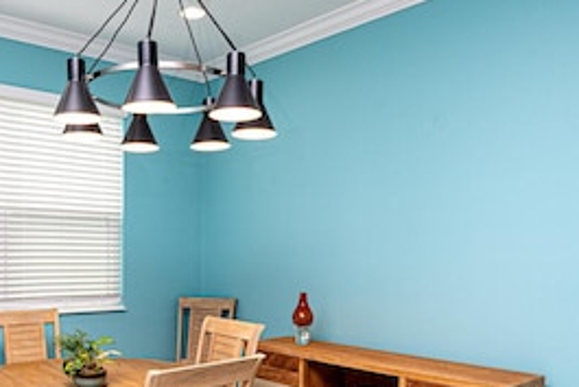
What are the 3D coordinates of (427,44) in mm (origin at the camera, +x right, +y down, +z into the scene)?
(689, -766, 3552)

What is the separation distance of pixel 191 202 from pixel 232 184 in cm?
40

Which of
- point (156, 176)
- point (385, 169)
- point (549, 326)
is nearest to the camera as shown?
point (549, 326)

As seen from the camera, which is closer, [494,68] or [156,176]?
[494,68]

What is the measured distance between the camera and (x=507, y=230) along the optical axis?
10.3 ft

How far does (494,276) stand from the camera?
3137 millimetres

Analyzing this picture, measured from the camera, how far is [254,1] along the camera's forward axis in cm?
364

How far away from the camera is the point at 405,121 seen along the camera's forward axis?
3587 millimetres

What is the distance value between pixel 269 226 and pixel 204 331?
143 cm

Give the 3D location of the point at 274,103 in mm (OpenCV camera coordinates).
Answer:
(-157, -606, 4339)

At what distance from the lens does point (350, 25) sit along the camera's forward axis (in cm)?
391

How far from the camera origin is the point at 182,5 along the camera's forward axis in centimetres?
352

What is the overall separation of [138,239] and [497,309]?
2466 mm

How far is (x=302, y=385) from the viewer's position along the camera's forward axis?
10.6 feet

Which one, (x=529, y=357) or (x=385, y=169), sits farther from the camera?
(x=385, y=169)

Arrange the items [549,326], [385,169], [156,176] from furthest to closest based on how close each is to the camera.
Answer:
[156,176], [385,169], [549,326]

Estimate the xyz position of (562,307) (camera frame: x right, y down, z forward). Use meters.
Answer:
(1.21, 0.55, 2.91)

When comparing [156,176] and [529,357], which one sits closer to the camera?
[529,357]

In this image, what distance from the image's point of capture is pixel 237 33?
13.7 feet

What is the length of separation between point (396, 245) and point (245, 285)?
1.31m

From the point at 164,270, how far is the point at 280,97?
154 cm

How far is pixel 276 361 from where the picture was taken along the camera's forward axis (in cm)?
341

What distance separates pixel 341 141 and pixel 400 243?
0.79 m
